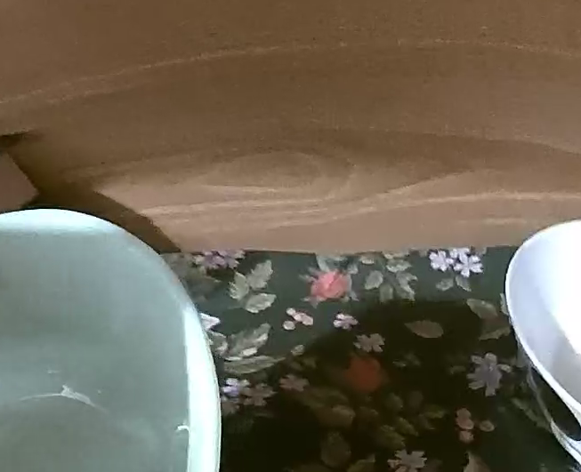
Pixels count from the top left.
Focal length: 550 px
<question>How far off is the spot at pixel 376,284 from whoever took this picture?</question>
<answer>I'd say 29.4 centimeters.</answer>
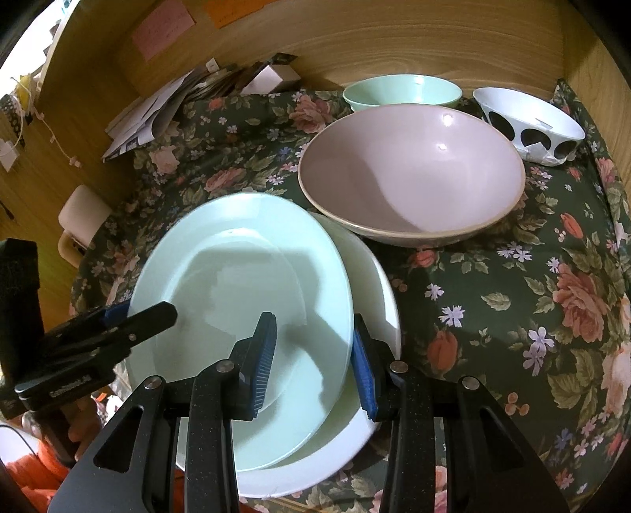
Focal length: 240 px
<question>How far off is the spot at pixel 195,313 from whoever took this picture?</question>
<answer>I'd say 15.7 centimeters.</answer>
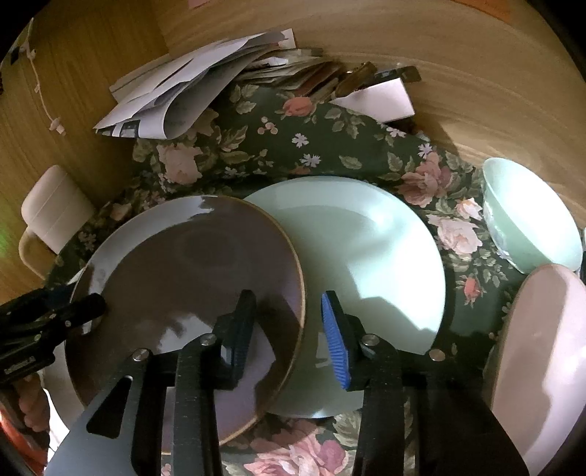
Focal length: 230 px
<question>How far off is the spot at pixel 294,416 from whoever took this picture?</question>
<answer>I'd say 9.2 centimeters.</answer>
